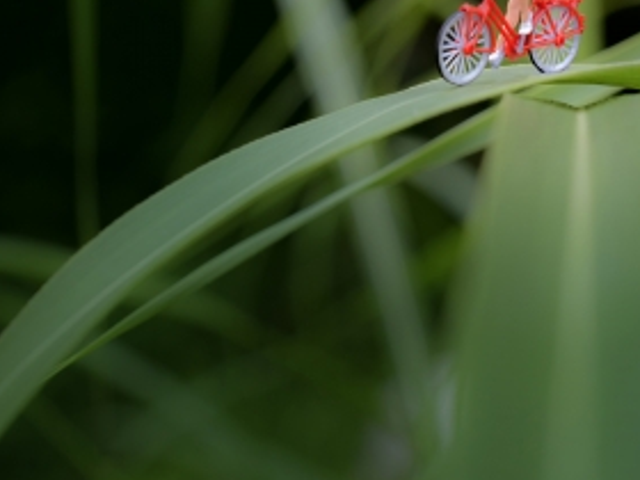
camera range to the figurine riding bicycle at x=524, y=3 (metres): 0.176
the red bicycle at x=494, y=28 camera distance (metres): 0.177
